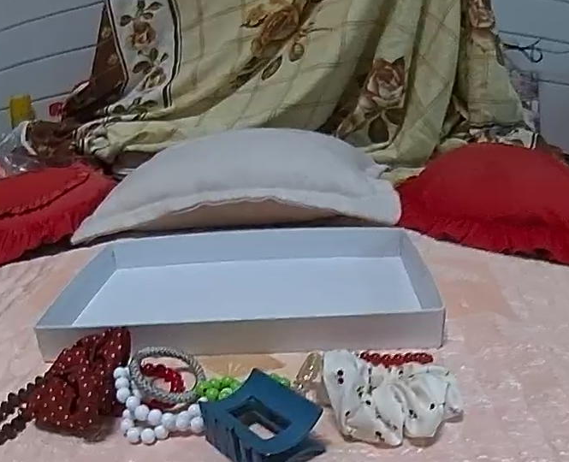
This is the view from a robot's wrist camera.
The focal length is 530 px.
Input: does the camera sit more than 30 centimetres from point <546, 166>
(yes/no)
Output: Yes
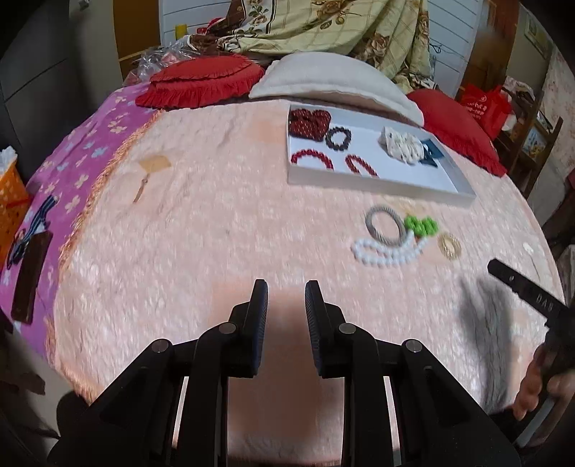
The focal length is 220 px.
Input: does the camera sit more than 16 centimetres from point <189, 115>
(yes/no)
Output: Yes
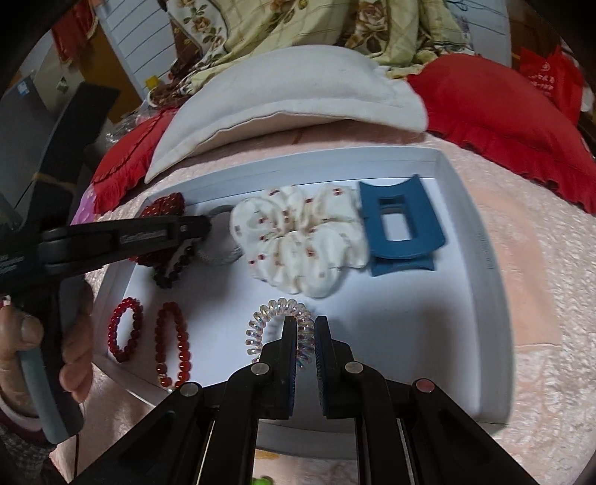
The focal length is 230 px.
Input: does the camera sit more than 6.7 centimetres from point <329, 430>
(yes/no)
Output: Yes
